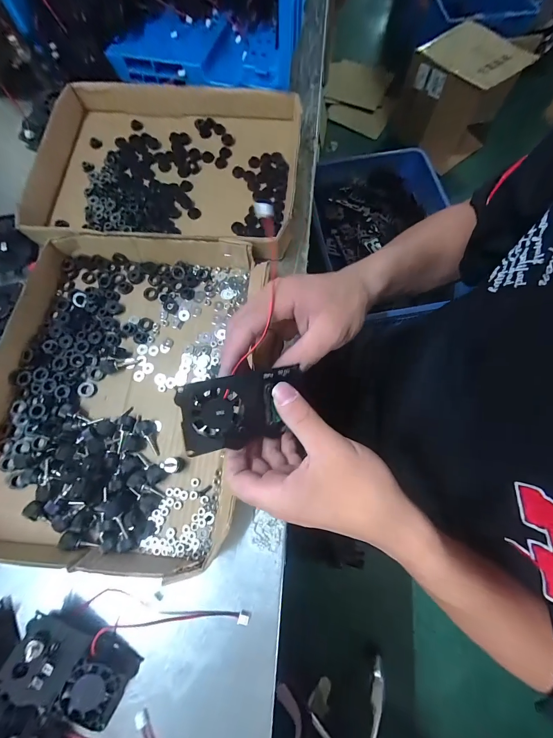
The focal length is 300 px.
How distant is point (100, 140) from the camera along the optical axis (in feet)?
1.313

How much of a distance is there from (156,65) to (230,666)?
2.325 feet

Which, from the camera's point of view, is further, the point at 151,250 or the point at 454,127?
the point at 454,127

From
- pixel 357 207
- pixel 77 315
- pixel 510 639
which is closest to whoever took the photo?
pixel 510 639

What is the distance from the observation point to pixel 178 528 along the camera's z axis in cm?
26.8

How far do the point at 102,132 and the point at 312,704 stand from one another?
130.5 cm

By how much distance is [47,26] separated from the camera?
39.5cm

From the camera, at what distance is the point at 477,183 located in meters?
1.284

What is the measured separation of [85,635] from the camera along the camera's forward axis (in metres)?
0.239

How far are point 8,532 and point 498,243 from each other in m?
0.531

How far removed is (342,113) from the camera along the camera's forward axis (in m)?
1.436

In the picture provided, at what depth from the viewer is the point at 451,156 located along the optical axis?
49.62 inches

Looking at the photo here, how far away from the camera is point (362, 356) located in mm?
362

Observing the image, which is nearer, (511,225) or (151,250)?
(511,225)

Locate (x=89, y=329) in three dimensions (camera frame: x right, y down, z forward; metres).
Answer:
(-0.201, -0.042, 0.320)

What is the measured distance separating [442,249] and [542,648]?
33.3 centimetres

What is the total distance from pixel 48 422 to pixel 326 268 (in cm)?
84.5

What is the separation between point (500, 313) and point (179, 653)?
1.364 feet

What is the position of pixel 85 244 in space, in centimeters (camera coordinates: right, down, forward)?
(-21.6, -14.0, 33.5)

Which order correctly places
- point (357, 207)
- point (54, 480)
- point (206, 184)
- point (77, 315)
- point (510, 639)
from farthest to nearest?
point (357, 207) → point (206, 184) → point (77, 315) → point (54, 480) → point (510, 639)

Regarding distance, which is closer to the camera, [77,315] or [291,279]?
[291,279]

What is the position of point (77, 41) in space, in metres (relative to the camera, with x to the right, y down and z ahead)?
(-0.274, -0.451, 0.409)

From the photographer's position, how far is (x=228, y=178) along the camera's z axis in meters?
0.386
